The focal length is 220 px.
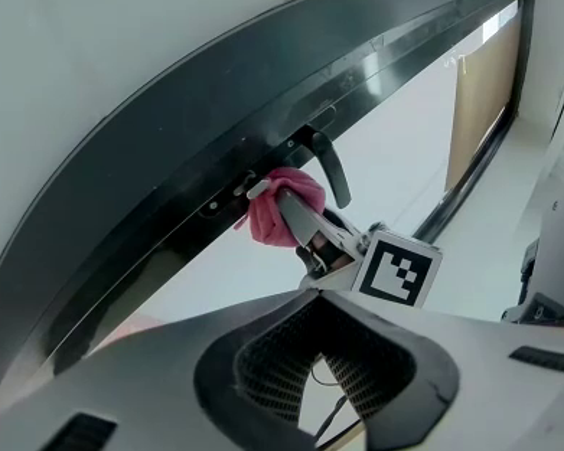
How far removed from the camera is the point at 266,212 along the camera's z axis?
10.23 inches

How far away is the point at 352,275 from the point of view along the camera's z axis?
0.686ft

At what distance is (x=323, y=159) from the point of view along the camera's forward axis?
0.744ft

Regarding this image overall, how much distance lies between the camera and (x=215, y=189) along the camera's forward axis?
204mm

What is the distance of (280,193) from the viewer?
253mm

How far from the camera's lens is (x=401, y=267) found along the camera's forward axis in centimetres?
18.4

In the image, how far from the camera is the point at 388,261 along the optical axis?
188 millimetres

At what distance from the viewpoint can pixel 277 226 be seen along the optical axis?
262mm

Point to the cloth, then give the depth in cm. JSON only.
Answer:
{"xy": [271, 224], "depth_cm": 26.4}
